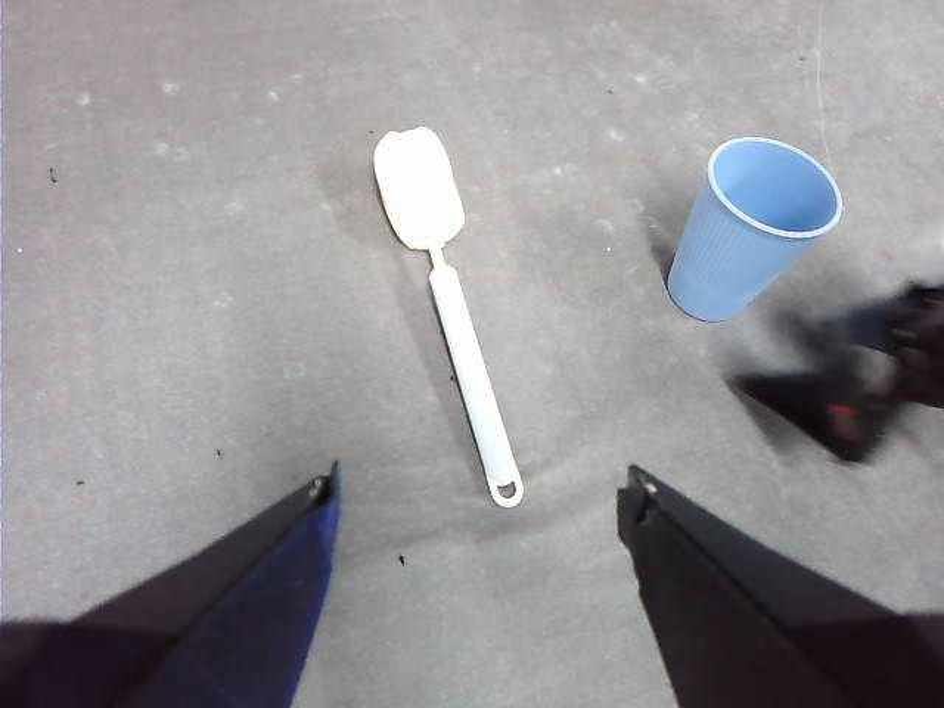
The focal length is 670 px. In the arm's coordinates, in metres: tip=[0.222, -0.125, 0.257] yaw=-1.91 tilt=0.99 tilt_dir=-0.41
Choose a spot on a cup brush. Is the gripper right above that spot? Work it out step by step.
Cup brush: pixel (450, 316)
Where the gripper would land: (426, 703)
Offset right in the image ≈ 0.003 m
Offset up in the image ≈ 0.220 m
Image right, in the arm's axes = (cos(yaw), sin(yaw)) = (cos(-1.91), sin(-1.91)) = (-0.333, -0.943)
Image up, in the arm's axes = (-sin(yaw), cos(yaw)) = (0.943, -0.333)
Move = offset right · image right + offset up · image up = 0.003 · (-0.333, -0.943) + 0.220 · (0.943, -0.333) = (0.206, -0.076) m
Goal = tip + move = (0.222, -0.125) + (0.206, -0.076) = (0.428, -0.201) m
Length of the move = √(0.206² + (-0.076)²) = 0.220 m
Lined up (within 0.02 m)? 0.220 ≥ 0.02, so no
